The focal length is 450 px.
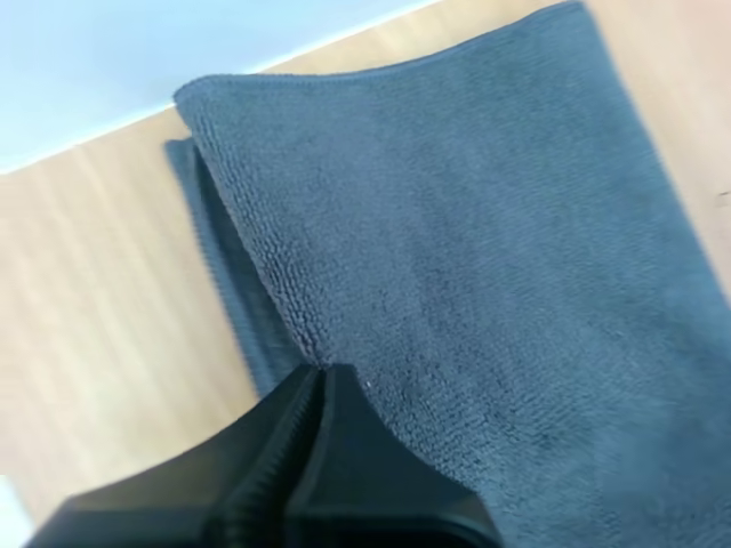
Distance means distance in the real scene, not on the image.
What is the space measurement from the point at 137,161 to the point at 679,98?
0.27 m

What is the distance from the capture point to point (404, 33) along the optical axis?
0.20 meters

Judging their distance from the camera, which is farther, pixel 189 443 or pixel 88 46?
pixel 189 443

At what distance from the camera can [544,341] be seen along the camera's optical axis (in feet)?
0.61

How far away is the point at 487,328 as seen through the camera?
181 mm

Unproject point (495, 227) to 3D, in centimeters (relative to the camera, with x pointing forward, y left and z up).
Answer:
(19.2, -5.2, 2.0)

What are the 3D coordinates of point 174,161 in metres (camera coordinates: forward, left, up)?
(0.166, 0.075, 0.042)

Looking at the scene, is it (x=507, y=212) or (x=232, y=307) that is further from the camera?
(x=507, y=212)

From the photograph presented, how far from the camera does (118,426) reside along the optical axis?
147mm

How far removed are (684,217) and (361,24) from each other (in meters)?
0.19

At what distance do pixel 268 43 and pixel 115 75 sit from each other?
5.9 centimetres

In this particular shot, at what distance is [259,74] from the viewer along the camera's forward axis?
0.542ft

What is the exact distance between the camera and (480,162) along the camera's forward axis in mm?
197

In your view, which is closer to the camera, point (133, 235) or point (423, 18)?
point (133, 235)

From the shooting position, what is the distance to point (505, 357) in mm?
180

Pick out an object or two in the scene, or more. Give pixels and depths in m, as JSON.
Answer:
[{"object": "towel", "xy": [480, 230], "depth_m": 0.190}]

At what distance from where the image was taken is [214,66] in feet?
0.56

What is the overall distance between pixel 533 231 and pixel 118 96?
0.565ft
